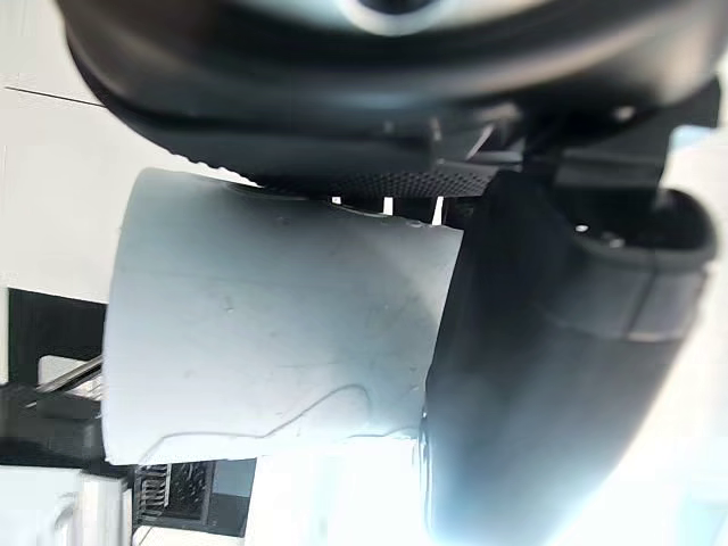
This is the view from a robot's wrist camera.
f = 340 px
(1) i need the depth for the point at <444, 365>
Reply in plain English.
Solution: The depth at the point at <444, 365> is 0.068 meters.
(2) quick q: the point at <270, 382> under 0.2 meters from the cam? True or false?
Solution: True.
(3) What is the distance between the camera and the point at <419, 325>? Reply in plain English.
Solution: The image puts the point at <419, 325> at a depth of 0.083 meters.
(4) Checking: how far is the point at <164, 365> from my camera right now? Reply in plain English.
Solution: The estimated depth of the point at <164, 365> from the camera is 0.068 meters.
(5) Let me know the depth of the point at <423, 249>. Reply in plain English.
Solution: The distance between the lens and the point at <423, 249> is 0.087 meters.
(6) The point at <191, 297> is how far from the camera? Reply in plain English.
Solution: By my estimate, the point at <191, 297> is 0.071 meters from the camera.
